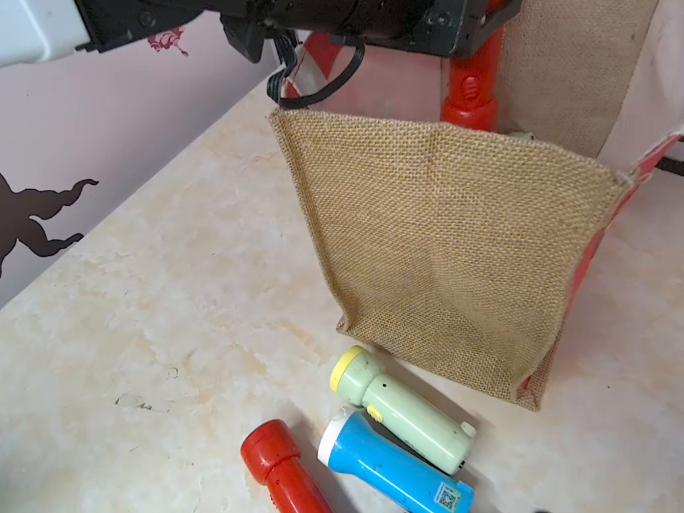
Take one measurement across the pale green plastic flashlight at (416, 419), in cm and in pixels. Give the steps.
Physical size ≈ 12.1 cm
Endpoints: (337, 362), (466, 455)
Apparent size = √((466 - 337)² + (455 - 362)²) = 159 px
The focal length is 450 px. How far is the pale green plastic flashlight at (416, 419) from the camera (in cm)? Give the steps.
Depth = focal length · physical size / apparent size = 450 · 12.1 / 159 = 34.2 cm
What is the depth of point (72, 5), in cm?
18.3
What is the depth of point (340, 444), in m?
0.353
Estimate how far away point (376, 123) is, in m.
0.245
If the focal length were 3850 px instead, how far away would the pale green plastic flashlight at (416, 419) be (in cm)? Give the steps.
Depth = focal length · physical size / apparent size = 3850 · 12.1 / 159 = 293.0 cm
